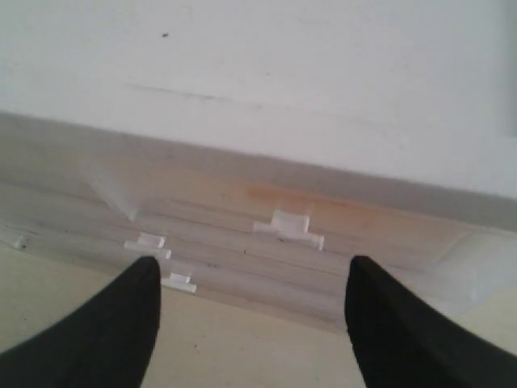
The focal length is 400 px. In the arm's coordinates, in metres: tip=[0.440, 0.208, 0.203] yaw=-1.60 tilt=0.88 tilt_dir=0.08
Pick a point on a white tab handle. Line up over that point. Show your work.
White tab handle: pixel (289, 227)
Going straight down, the gripper lands at: (285, 357)
Gap right in the picture ~ 0.011 m
Gap up in the picture ~ 0.030 m
Picture right, in the arm's axes = (cos(yaw), sin(yaw)) = (cos(-1.60), sin(-1.60)) = (-0.029, -1.000)
Picture up, in the arm's axes = (-sin(yaw), cos(yaw)) = (1.000, -0.029)
Move = gap right * picture right + gap up * picture up = 0.011 * (-0.029, -1.000) + 0.030 * (1.000, -0.029) = (0.030, -0.012) m
Goal = tip + move = (0.440, 0.208) + (0.030, -0.012) = (0.470, 0.196) m
Distance to move = sqrt(0.030**2 + (-0.012)**2) = 0.032 m
Lined up to begin with (within 0.02 m)? 0.032 >= 0.02, so no
